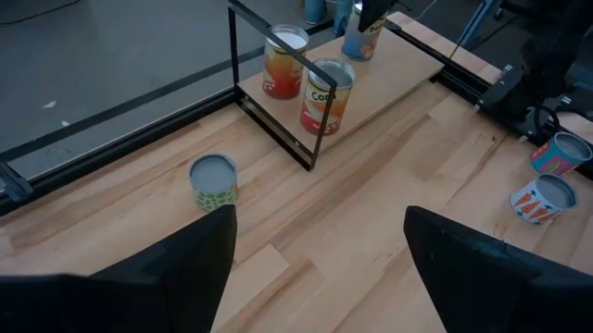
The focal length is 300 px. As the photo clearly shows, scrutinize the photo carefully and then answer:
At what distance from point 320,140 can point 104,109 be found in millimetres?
1639

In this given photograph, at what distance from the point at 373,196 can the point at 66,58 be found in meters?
2.161

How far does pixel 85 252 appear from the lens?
1.254 ft

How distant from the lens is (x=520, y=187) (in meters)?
0.537

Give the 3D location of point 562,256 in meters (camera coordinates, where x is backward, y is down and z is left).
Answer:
(-0.463, 0.137, -0.413)

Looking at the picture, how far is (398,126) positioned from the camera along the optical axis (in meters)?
0.586

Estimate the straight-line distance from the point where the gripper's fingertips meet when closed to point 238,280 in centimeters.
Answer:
31.5

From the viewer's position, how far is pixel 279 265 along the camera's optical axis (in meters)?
0.402

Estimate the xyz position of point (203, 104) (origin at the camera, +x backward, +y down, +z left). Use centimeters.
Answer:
(-53.3, -11.5, 16.9)

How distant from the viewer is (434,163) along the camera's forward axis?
0.542 metres

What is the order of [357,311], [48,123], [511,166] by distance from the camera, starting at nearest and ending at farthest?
[357,311] → [511,166] → [48,123]

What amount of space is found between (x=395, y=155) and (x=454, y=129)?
165 millimetres

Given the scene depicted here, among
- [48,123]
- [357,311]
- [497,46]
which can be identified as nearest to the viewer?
[357,311]

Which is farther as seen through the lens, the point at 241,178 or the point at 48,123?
the point at 48,123

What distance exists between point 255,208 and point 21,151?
5.200 feet

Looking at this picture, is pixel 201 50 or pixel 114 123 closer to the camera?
pixel 114 123

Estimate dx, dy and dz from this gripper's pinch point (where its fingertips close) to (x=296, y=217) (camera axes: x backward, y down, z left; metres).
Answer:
(-0.335, 0.053, 0.012)

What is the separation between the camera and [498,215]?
19.43 inches

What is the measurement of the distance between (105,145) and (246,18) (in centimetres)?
28.8

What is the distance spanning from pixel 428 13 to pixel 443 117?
8.965 ft

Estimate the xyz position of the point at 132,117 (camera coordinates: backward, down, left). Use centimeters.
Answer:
(-160.9, -27.8, 89.3)

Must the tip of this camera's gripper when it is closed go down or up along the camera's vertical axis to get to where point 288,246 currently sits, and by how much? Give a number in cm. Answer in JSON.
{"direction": "down", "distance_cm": 8.9}

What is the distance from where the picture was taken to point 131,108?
1.643m

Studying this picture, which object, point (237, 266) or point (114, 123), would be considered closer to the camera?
point (237, 266)

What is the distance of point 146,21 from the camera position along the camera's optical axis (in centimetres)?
213.5

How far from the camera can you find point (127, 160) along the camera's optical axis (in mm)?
465

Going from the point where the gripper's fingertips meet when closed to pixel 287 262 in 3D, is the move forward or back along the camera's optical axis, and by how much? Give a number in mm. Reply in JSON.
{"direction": "forward", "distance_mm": 297}
